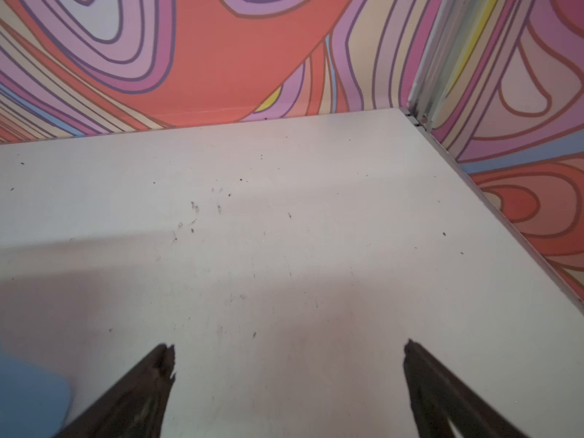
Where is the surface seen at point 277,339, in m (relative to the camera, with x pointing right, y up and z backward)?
(-0.011, -0.081, -0.177)

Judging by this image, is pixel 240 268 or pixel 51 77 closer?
pixel 240 268

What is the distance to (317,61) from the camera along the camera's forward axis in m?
0.361

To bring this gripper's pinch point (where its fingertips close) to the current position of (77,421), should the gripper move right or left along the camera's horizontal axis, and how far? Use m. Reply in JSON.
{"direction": "left", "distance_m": 0.050}

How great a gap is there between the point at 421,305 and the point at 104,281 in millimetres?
261

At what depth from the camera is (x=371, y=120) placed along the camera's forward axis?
0.370 meters

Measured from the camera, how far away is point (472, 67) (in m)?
0.343

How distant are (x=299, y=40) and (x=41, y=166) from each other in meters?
0.370

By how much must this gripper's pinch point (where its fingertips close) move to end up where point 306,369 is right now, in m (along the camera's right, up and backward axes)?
(0.014, -0.045, -0.071)

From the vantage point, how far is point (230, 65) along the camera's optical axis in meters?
0.345

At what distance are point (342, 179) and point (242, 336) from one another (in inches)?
7.52

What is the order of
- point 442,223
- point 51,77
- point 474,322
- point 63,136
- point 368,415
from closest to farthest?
point 368,415
point 474,322
point 442,223
point 51,77
point 63,136

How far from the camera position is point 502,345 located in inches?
7.02

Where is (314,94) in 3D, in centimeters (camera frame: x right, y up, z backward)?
(3.5, 18.7, -39.3)

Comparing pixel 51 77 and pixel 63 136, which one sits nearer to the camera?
pixel 51 77

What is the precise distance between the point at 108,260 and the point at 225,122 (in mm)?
263

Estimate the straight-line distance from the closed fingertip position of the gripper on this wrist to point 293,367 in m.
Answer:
0.084

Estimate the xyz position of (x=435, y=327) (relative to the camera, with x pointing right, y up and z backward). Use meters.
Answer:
(0.106, -0.075, -0.185)

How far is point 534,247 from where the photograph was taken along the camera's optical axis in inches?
11.43

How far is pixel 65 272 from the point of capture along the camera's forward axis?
20.8 centimetres

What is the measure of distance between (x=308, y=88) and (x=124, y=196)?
0.295 m

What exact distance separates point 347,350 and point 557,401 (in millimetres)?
129

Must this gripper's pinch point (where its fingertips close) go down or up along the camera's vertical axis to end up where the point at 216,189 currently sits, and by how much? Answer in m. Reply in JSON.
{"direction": "up", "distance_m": 0.082}

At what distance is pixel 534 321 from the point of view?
189mm

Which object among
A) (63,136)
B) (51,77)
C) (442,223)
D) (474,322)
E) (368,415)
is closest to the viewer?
(368,415)

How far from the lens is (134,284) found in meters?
0.202

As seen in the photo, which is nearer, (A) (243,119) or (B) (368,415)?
(B) (368,415)
